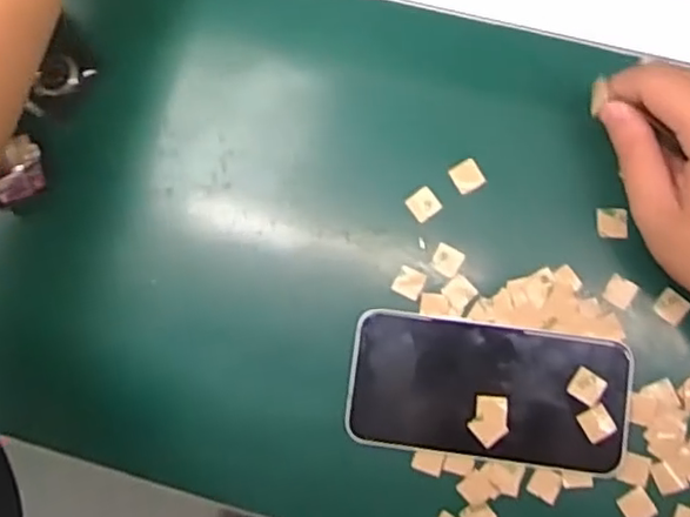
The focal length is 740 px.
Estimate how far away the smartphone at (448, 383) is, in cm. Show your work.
Edge pixels: (350, 374), (628, 410)
Real size across the view ≈ 14.9 cm
Size in pixels = √((628 - 350)² + (410 - 374)²) = 280 px
Depth = focal length · real size / size in pixels = 740 · 14.9 / 280 = 39.4 cm
